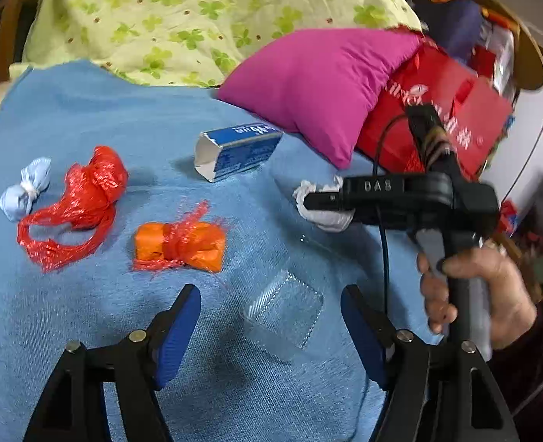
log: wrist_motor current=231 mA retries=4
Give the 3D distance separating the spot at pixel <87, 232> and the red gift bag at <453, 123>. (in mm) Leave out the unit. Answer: 611
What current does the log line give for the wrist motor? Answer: 231 mA
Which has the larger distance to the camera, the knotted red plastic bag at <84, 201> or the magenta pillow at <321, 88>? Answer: magenta pillow
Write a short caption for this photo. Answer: Small items scattered on a blue bed
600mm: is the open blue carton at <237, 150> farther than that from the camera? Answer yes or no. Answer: no
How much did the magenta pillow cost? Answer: I can't tell the pillow's price from a photo.
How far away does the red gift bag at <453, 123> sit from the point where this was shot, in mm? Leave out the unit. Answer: 360
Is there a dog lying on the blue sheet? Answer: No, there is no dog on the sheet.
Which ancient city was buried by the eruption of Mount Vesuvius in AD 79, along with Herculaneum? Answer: Pompeii was buried by that eruption.
